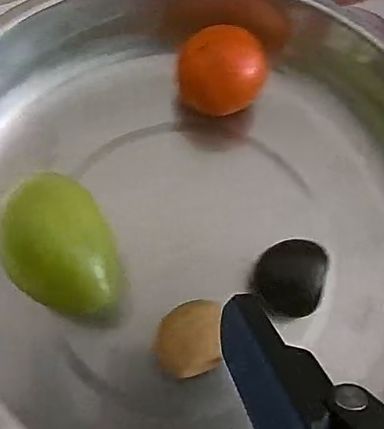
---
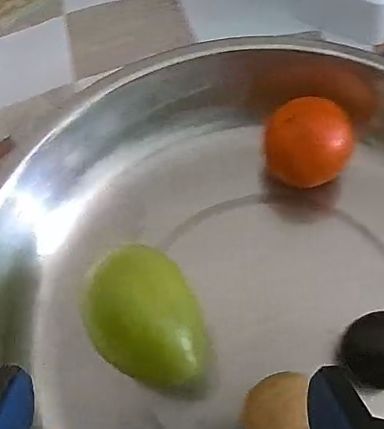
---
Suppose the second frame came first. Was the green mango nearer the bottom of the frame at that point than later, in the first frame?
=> yes
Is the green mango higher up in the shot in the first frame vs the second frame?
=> yes
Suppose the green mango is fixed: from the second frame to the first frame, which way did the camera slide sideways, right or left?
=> right
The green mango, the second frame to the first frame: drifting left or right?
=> left
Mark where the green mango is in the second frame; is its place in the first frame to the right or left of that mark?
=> left
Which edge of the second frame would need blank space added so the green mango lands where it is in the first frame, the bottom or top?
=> bottom
